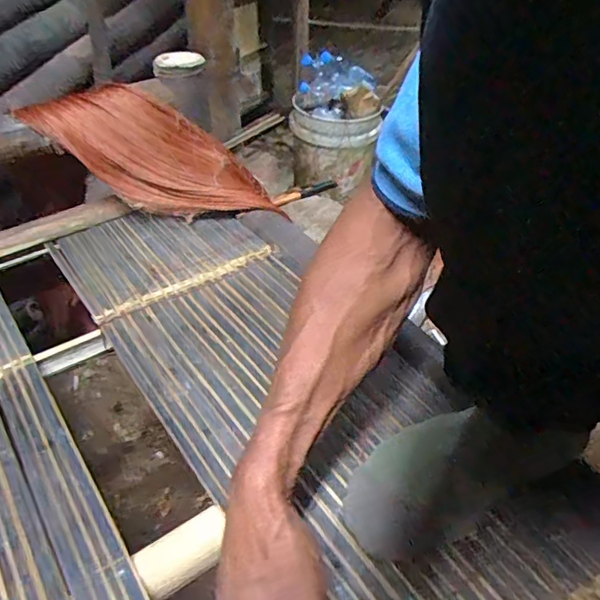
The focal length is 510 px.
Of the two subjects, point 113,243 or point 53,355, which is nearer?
point 53,355

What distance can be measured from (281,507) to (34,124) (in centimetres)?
59.6

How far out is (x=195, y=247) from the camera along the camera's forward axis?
686mm

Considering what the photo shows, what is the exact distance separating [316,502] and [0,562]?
24.0 cm

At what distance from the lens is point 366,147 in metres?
1.661

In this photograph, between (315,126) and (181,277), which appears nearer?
(181,277)

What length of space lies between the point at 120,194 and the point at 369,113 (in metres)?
1.093

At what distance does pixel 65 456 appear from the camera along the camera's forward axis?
0.448 m

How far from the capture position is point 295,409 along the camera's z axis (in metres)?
0.330

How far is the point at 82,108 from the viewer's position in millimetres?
681

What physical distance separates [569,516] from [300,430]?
0.250m

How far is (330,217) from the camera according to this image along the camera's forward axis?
1299 millimetres

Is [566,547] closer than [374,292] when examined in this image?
No

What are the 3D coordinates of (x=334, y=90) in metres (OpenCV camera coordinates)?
(0.109, -0.660, 1.604)

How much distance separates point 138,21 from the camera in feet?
3.916

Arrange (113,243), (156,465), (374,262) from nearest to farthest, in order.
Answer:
1. (374,262)
2. (113,243)
3. (156,465)

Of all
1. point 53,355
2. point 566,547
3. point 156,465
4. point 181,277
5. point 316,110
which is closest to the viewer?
point 566,547

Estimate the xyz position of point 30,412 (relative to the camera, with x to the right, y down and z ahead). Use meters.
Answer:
(-0.256, 0.107, 0.479)

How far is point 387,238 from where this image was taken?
35.1cm

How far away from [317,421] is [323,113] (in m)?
1.418

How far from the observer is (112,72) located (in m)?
1.236

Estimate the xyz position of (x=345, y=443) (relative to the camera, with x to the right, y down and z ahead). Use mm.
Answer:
(41, 129, 456)

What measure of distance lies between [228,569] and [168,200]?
529 mm
